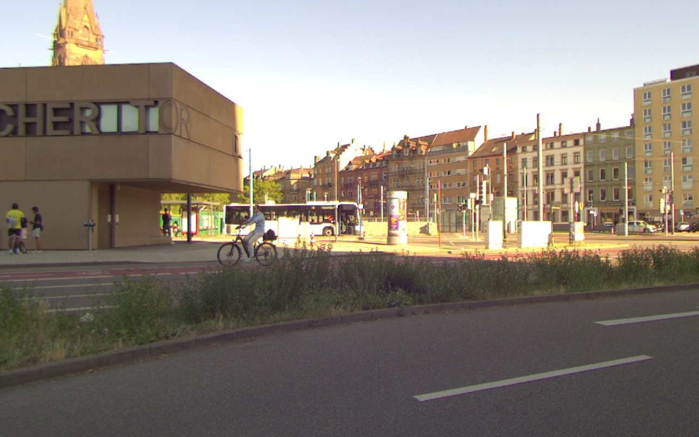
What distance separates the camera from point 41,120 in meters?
23.4

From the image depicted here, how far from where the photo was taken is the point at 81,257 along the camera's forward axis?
1833 cm

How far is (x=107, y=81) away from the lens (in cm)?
2274

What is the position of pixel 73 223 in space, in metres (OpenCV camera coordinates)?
(-11.50, 0.19, 22.96)

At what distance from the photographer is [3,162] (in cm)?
2333

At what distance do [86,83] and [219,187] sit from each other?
8.85m

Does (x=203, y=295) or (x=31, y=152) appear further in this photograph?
(x=31, y=152)

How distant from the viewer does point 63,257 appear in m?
18.1

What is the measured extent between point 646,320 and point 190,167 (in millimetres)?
20831

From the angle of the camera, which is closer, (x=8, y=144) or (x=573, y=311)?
(x=573, y=311)

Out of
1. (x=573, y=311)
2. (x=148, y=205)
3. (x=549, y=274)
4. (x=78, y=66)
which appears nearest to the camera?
(x=573, y=311)

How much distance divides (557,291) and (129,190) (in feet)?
72.5

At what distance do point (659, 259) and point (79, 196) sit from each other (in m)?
21.4

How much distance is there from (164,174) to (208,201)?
2240 centimetres

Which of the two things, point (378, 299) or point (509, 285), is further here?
point (509, 285)

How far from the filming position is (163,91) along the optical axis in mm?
22445

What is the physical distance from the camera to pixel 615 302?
883 centimetres

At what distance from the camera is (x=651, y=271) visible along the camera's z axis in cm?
1220

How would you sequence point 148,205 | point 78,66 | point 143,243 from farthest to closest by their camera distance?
point 148,205, point 143,243, point 78,66

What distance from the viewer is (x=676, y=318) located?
7556 mm

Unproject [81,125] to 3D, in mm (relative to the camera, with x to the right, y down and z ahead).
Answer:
(-11347, -3782, 23211)

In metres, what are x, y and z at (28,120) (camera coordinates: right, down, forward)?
(-13.65, -3.98, 23.35)

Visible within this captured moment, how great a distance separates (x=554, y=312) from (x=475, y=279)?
138 cm
